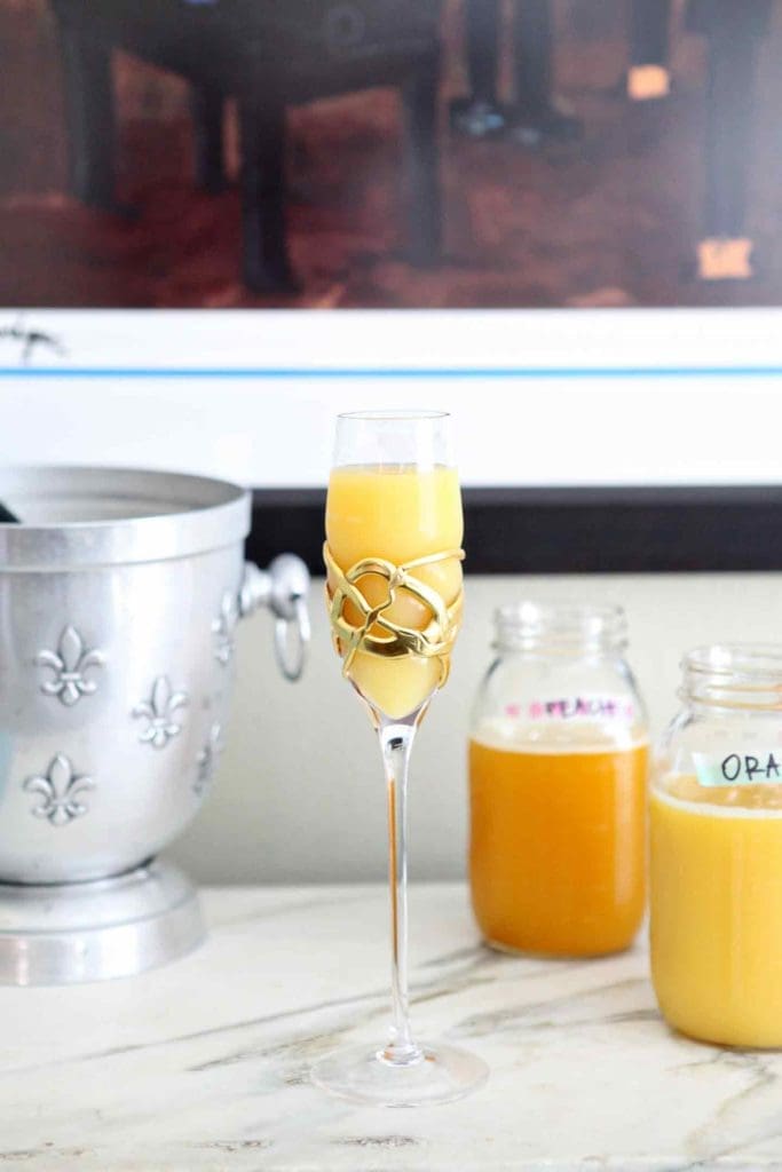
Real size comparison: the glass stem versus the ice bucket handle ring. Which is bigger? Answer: the glass stem
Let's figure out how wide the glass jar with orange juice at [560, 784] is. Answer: 7 centimeters
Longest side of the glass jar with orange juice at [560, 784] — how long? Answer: 15 centimeters
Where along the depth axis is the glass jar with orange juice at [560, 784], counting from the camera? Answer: 105 centimeters
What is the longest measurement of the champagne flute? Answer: 26 centimeters
